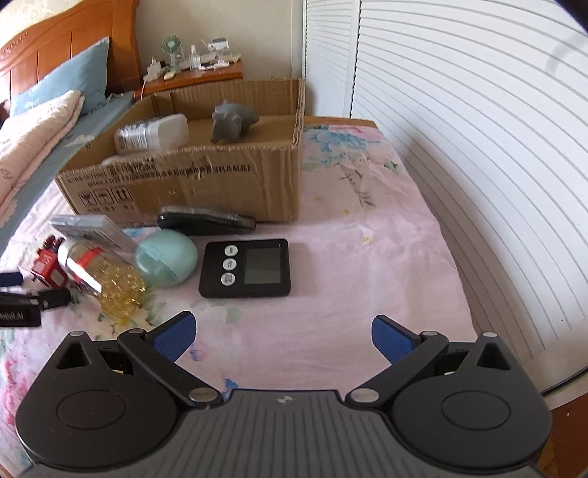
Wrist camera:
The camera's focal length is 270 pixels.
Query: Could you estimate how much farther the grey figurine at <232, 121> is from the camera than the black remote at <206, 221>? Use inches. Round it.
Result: Around 3 inches.
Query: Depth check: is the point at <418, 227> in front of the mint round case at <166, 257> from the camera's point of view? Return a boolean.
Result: False
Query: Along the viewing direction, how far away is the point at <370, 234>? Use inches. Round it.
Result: Around 9 inches.
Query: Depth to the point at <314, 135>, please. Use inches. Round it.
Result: Around 14 inches.
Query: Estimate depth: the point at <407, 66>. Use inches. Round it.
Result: Around 15 inches.
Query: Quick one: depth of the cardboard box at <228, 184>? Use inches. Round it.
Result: Around 8 inches.
